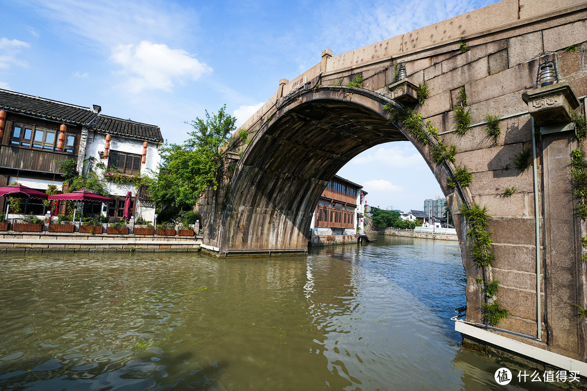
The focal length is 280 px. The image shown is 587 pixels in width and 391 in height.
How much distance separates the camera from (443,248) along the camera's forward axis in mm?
34156

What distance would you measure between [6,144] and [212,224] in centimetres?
1384

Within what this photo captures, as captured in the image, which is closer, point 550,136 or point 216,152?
point 550,136

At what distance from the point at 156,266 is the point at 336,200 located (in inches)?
858

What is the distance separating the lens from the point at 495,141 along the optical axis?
5.08m

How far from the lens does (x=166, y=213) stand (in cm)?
2431

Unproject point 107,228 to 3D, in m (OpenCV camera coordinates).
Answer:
(-10.11, 1.79, 15.42)

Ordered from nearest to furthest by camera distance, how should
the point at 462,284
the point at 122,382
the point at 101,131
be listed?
the point at 122,382
the point at 462,284
the point at 101,131

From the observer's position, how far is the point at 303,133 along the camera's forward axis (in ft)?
44.9

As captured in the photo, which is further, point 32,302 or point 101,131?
point 101,131

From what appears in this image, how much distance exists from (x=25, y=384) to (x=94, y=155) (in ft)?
66.4

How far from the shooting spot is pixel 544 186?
4406 mm

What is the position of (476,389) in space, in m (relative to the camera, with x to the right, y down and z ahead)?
(2.67, 2.83, 4.14)

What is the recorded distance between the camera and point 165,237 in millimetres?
16953

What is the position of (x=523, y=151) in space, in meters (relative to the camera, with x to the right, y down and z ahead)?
(3.81, -0.73, 4.70)

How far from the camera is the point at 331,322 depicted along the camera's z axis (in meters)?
6.64

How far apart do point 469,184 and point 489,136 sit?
3.06 ft

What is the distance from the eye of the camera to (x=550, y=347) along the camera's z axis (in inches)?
163

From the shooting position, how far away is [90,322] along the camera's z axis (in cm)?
579

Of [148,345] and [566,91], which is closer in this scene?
[566,91]

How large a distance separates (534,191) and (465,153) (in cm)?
131

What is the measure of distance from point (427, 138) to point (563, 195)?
247 centimetres

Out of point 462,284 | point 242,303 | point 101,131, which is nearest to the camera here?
point 242,303
